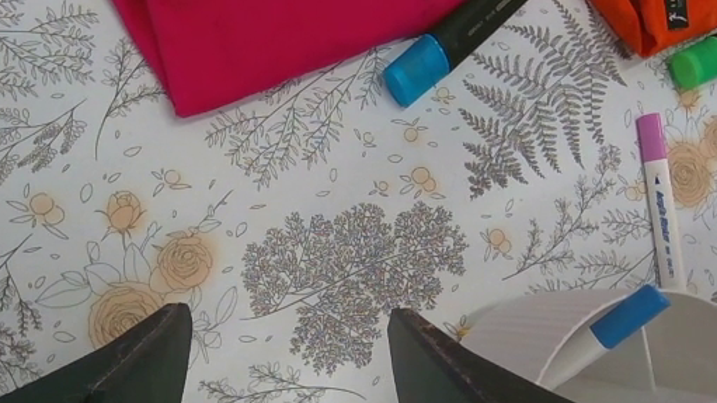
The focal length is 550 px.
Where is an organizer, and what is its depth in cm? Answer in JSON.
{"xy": [557, 330], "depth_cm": 22.8}
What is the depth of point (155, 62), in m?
0.278
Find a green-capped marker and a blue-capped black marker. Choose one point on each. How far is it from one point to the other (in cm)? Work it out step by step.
Green-capped marker: pixel (710, 55), depth ≈ 35.4 cm
Blue-capped black marker: pixel (458, 34), depth ≈ 30.4 cm
Difference in the image plane ≈ 18.0 cm
Depth difference = 35.4 - 30.4 = 5.0 cm
Total distance = sqrt(difference in the image plane^2 + depth difference^2) = sqrt(18.0^2 + 5.0^2) = 18.7 cm
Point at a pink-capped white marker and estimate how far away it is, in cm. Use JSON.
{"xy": [658, 197], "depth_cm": 34.8}
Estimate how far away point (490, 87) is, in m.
0.331
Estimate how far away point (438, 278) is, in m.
0.314
